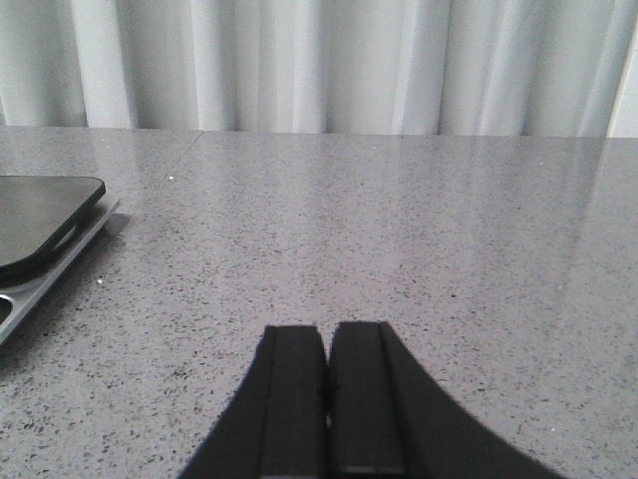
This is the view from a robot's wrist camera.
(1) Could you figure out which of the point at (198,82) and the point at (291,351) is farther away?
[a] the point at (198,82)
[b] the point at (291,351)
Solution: [a] the point at (198,82)
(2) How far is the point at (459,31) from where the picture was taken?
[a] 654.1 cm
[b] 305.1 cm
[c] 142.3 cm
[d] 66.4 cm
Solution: [d] 66.4 cm
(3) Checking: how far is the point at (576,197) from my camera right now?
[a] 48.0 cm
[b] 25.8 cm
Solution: [a] 48.0 cm
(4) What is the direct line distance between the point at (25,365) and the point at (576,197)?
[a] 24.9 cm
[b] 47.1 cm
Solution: [b] 47.1 cm
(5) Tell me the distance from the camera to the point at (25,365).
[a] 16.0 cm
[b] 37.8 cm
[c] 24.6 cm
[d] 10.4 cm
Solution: [c] 24.6 cm
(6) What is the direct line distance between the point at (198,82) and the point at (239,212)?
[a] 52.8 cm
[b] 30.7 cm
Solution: [b] 30.7 cm
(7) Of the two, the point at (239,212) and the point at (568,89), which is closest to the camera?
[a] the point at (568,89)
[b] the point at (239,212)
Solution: [b] the point at (239,212)
